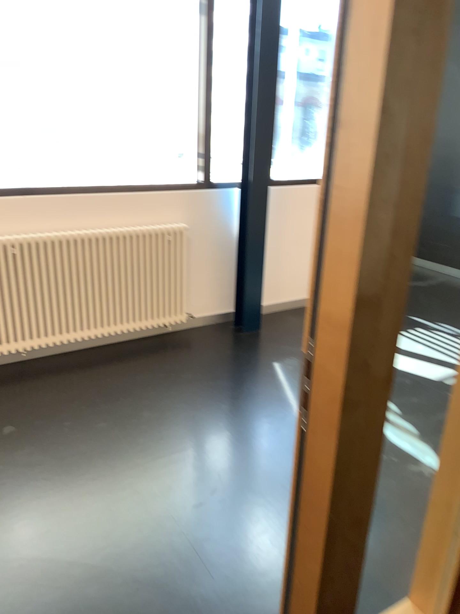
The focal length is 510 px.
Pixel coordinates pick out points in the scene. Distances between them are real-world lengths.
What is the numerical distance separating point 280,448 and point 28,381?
1.60 meters

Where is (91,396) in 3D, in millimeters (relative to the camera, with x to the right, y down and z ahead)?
(-803, 555, 2973)

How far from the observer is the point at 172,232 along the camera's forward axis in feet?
11.8

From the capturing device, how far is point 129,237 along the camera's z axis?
3469mm

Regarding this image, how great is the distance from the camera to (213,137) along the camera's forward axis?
3.59 m

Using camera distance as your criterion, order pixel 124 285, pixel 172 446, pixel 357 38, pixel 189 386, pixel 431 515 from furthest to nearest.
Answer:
1. pixel 124 285
2. pixel 189 386
3. pixel 172 446
4. pixel 431 515
5. pixel 357 38

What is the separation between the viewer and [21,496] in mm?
2174

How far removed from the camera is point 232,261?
3.95 metres

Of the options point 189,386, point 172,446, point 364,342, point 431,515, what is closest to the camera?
point 364,342

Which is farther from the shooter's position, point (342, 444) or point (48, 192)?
point (48, 192)

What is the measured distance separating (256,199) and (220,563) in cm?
241

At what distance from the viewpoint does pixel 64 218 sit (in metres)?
3.29

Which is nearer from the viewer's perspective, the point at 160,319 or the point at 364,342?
the point at 364,342

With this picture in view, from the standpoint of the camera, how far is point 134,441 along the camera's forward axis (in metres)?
2.57

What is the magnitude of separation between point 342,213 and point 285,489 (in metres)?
1.70

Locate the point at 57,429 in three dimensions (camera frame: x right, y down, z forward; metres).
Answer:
(-0.89, 0.67, 2.64)

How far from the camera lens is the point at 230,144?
143 inches

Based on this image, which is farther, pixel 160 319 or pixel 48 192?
pixel 160 319

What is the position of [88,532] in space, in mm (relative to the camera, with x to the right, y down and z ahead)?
(-548, 906, 1994)

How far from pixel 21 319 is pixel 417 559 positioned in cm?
261

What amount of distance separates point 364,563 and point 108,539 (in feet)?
3.13

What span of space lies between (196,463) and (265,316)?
207cm

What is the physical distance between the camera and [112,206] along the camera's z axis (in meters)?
3.43
